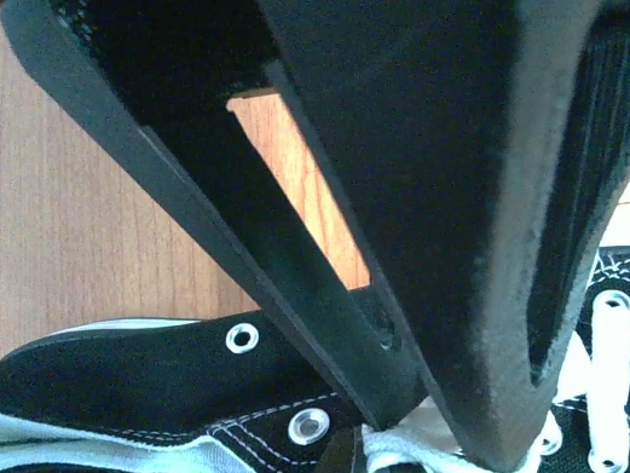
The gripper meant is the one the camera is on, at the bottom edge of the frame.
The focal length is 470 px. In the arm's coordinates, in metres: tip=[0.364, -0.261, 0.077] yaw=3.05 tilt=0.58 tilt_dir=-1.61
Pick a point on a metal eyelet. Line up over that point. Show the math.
Metal eyelet: at (308, 425)
Where the gripper would land: (371, 459)
Offset right in the picture ≈ -0.015 m
Offset up in the picture ≈ 0.006 m
Picture right, in the arm's axes = (cos(yaw), sin(yaw)) = (cos(3.05), sin(3.05)) = (-0.996, 0.091)
Picture up, in the arm's axes = (-sin(yaw), cos(yaw)) = (-0.091, -0.996)
Move = offset right × picture right + offset up × picture up = -0.015 × (-0.996, 0.091) + 0.006 × (-0.091, -0.996) = (0.014, -0.007) m
Target = tip + move = (0.364, -0.261) + (0.014, -0.007) = (0.378, -0.268) m
Length of the move = √(0.014² + (-0.007)²) = 0.016 m
Lined up already (within 0.02 m)? 0.016 < 0.02, so yes
